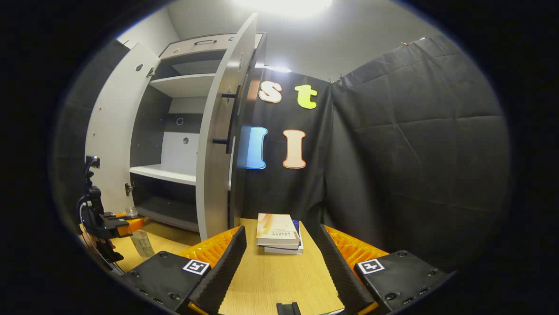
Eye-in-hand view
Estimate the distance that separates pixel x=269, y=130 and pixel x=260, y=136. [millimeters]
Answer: 122 millimetres
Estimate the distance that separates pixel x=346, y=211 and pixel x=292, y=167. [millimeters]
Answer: 511 millimetres
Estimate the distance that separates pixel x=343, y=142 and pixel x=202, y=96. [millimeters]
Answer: 985 millimetres
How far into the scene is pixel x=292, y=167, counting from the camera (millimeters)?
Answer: 1072 millimetres
